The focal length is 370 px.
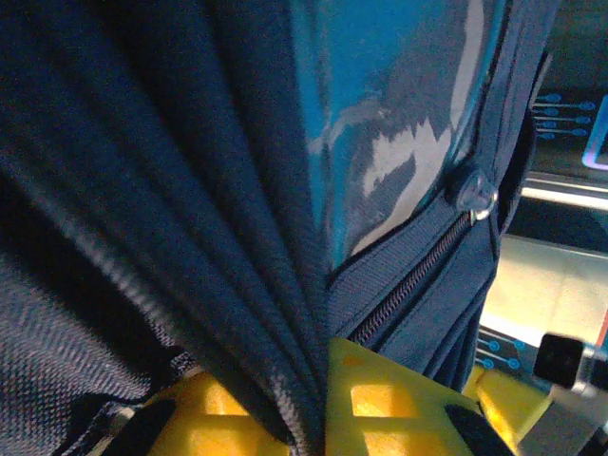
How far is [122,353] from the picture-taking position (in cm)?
6.8

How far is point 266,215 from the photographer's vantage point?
0.076 meters

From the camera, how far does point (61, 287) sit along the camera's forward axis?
0.060 metres

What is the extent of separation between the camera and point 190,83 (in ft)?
0.200

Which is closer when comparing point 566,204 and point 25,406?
point 25,406

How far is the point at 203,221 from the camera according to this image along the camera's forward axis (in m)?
0.067

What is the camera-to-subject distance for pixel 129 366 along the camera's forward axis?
0.070 meters

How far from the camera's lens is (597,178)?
0.655 m

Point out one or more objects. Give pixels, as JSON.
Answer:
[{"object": "zipper", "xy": [408, 285]}]

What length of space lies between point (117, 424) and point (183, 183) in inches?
2.00

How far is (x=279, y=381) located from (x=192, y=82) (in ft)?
0.173

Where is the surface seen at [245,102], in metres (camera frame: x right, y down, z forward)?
(-0.011, -0.023, 0.069)

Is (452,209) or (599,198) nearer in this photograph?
(452,209)

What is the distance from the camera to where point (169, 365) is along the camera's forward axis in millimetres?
74

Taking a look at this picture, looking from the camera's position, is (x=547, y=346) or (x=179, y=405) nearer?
(x=179, y=405)

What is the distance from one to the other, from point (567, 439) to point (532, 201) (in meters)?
0.627

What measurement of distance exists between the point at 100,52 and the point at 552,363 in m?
0.367

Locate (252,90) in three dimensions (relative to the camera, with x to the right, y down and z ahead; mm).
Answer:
(-10, -26, 69)
